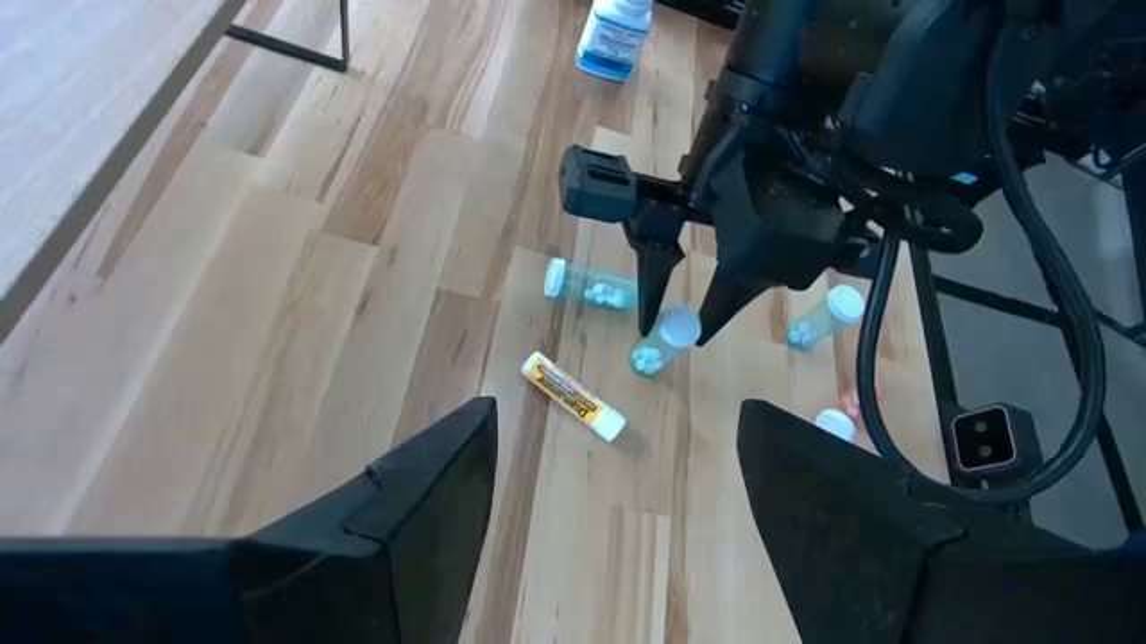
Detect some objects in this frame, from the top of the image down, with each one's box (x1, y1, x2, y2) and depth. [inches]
1. white cap: [544, 258, 566, 299], 15.5 in
2. white cap: [657, 306, 702, 349], 13.9 in
3. yellow lip balm tube: [521, 351, 627, 442], 14.4 in
4. white cap: [591, 406, 627, 442], 14.3 in

